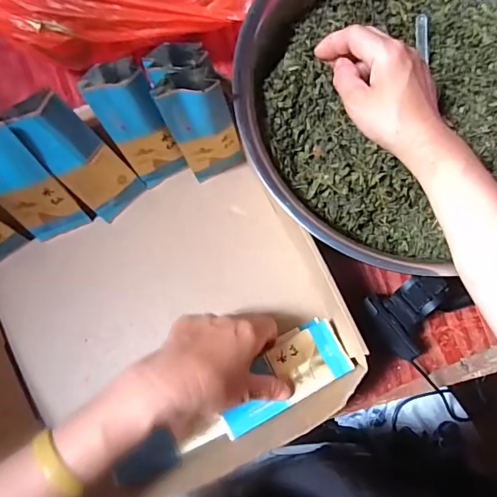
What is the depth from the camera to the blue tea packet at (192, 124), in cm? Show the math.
Opposite edges: (175, 70), (226, 171)
True size parallel to the image plane ≈ 10.5 cm
Size in the image = √((226 - 175)² + (171 - 70)²) = 113 px
Focal length ≈ 440 px
Distance = focal length × true size / size in the image = 440 × 10.5 / 113 = 40.9 cm
